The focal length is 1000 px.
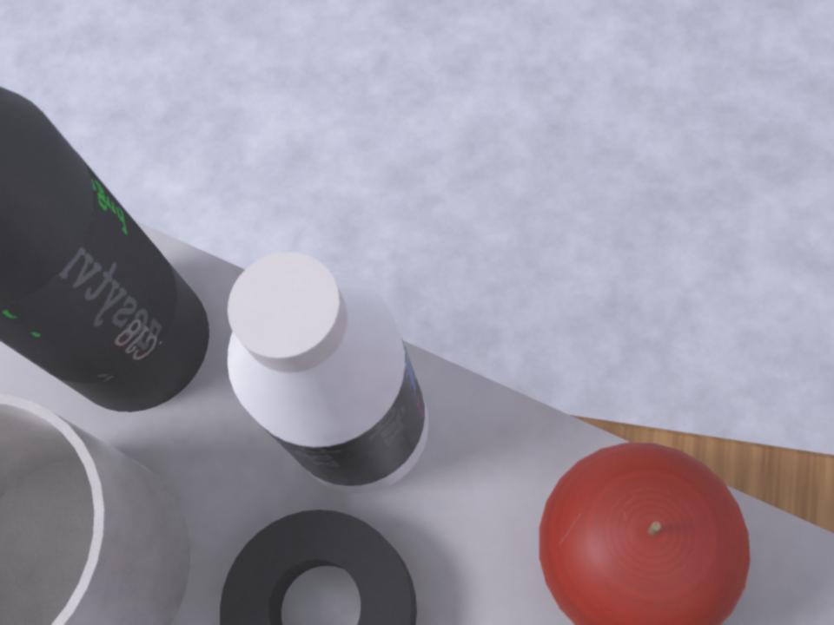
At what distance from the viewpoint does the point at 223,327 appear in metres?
0.405

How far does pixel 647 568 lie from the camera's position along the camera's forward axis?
297 mm

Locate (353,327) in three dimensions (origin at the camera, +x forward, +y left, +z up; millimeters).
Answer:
(281, 18, -4)

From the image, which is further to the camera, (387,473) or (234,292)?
(387,473)

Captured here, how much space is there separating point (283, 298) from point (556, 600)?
5.39 inches

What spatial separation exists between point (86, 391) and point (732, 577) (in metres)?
0.233

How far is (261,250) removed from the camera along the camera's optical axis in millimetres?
1375

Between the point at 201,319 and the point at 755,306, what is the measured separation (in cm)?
101.6

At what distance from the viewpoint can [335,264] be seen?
4.447 ft

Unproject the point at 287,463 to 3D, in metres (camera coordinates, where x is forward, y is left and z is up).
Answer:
(0.382, 0.049, -0.058)

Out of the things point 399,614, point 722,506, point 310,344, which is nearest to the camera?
point 310,344

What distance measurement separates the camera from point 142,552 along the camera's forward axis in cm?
32.6

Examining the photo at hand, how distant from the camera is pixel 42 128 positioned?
276 mm

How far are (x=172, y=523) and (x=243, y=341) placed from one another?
0.416ft

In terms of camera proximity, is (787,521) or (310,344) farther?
(787,521)

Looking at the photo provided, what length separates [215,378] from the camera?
0.398 metres

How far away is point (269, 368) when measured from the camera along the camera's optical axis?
272 millimetres

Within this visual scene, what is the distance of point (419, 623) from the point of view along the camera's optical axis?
356 millimetres

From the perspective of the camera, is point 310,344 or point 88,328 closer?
point 310,344

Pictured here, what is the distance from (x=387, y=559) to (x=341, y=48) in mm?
1232

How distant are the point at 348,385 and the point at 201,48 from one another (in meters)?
1.327

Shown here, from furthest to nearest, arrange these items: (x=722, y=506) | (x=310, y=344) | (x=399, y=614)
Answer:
1. (x=399, y=614)
2. (x=722, y=506)
3. (x=310, y=344)

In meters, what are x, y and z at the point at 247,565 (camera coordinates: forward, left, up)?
(0.351, 0.059, -0.089)
